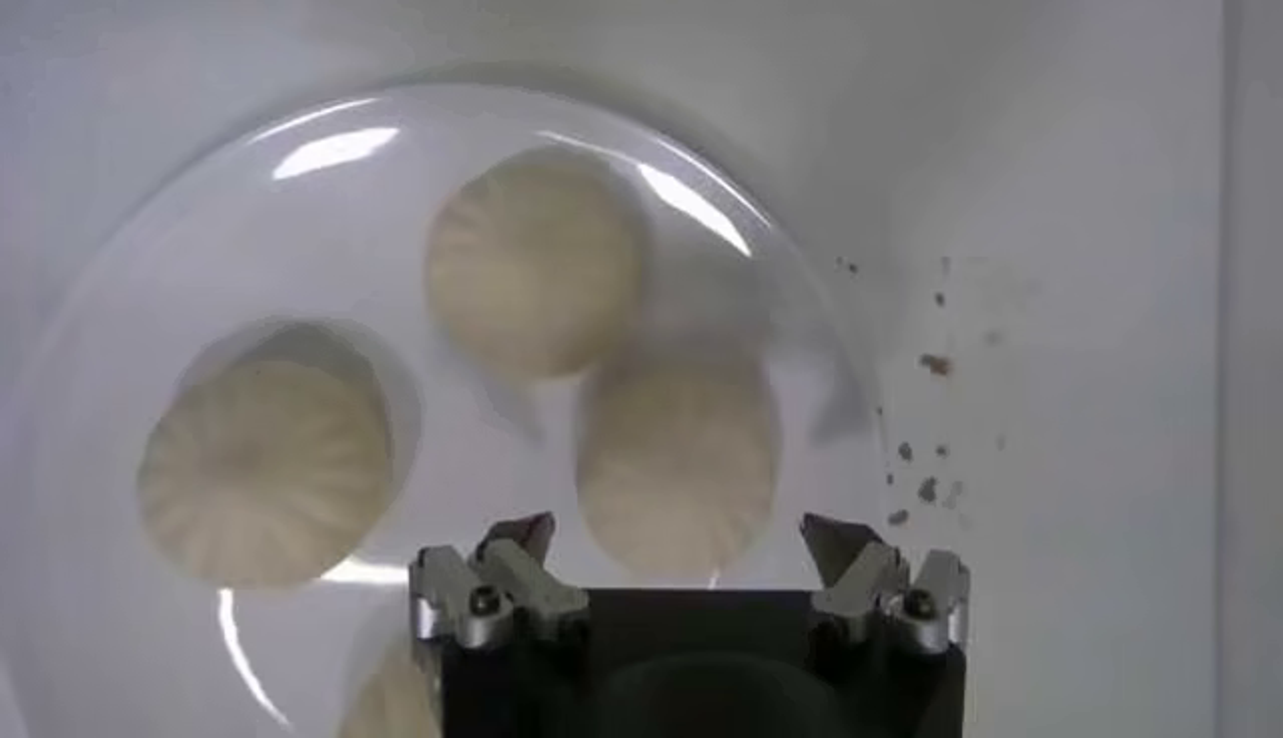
Q1. Could you tell me the width of the steamed baozi? Give it in cm. Number only.
A1. 8.6

Q2. What's the depth to the steamed baozi? Give it in cm. Number only.
A2. 23.2

Q3. depth of the glossy white plate
Give it in cm. Number only.
A3. 23.2

